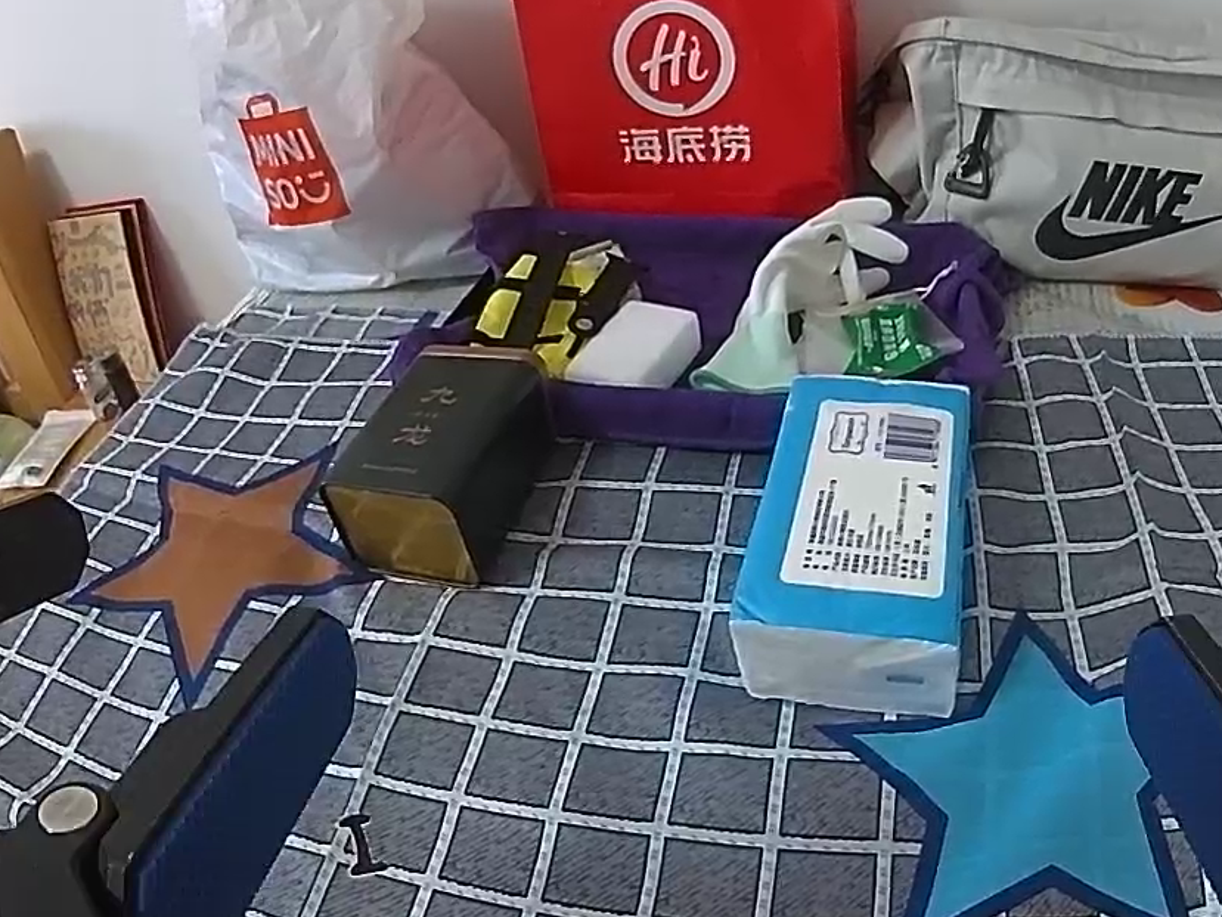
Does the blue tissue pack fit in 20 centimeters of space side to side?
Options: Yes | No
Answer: Yes
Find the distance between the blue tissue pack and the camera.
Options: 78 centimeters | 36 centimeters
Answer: 36 centimeters
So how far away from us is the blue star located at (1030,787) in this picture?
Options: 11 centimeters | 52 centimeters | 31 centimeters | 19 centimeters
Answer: 31 centimeters
